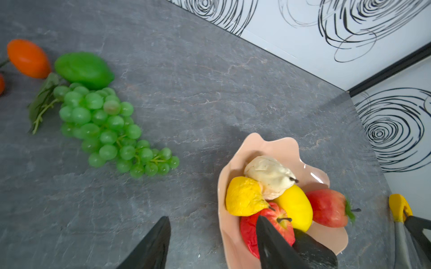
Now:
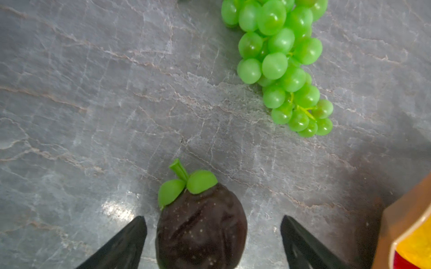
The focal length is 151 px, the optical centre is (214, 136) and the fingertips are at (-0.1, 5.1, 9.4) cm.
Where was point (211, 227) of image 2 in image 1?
out of view
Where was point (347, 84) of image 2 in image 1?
[187, 127]
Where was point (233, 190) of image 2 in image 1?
[121, 239]
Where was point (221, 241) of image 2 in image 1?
out of view
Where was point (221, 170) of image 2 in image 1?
[106, 231]
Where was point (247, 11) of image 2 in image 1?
[76, 129]
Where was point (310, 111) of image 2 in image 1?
[159, 158]
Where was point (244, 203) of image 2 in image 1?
[133, 244]
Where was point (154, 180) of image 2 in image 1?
out of view
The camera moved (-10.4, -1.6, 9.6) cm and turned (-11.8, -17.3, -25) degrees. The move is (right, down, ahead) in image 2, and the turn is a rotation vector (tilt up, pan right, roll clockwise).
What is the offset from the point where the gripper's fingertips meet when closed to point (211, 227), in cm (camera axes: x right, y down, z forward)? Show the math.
In image 1: out of view, so can't triangulate
Depth: about 8.7 cm
Right of the camera: about -0.1 cm
Down from the camera: about 4.9 cm
Offset = (right, down, depth) - fingertips = (-0.1, 4.9, 8.7) - (-0.1, 5.1, 9.4) = (0.0, -0.2, -0.7) cm
Between the fingers? yes
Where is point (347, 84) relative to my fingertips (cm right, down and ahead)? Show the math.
In image 1: (187, 127)
Lens distortion: small
With the camera's turn undone = (187, 127) rotated by (11.8, 17.3, 25) degrees = (245, 95)
Parallax in x = 245 - 347 = -102 px
Pixels from centre = 245 - 214 = 31 px
Depth = (focal length * move right - pixels from centre * move ahead) / parallax = (151 * (-10.4) - 31 * 9.6) / (-102) = (-1570.4 - 297.6) / (-102) = -1868 / (-102) = 18.3 cm
Right of the camera: about 16.2 cm
Down from the camera: about -6.0 cm
Offset = (right, down, depth) - fingertips = (16.2, -6.0, 18.3) - (-0.1, 5.1, 9.4) = (16.3, -11.1, 8.9) cm
Between the fingers? no
